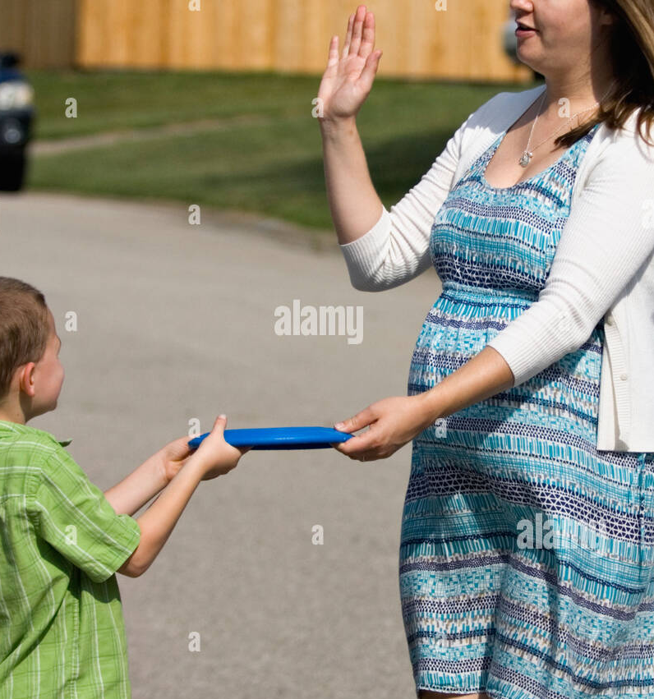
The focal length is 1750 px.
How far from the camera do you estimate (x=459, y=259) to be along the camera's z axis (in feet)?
10.2

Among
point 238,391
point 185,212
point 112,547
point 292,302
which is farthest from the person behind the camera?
point 185,212

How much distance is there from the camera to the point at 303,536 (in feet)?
22.0

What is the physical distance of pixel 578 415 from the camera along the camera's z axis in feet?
9.92

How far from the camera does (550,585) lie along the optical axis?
300cm

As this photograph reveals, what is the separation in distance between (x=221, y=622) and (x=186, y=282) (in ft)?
24.9

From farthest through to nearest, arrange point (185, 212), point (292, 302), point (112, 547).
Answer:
point (185, 212) > point (292, 302) > point (112, 547)

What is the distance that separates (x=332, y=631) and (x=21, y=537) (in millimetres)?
2846

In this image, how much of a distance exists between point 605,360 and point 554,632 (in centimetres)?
47

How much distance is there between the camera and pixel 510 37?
25.4m

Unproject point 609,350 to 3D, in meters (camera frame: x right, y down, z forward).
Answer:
(0.49, 0.00, 3.02)

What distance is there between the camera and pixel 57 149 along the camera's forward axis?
25.9 meters

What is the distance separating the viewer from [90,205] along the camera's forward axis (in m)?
18.6

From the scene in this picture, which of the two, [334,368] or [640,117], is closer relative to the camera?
[640,117]

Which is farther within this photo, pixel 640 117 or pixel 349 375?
pixel 349 375

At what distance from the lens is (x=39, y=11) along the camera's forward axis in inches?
1418

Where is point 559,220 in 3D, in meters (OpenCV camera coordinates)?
(0.40, -0.22, 3.03)

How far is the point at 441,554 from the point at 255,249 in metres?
12.1

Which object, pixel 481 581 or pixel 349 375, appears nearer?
pixel 481 581

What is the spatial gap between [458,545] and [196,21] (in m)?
31.4

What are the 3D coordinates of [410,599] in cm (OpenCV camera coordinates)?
(15, 45, 319)

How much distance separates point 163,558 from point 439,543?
11.1ft

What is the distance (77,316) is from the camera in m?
11.3
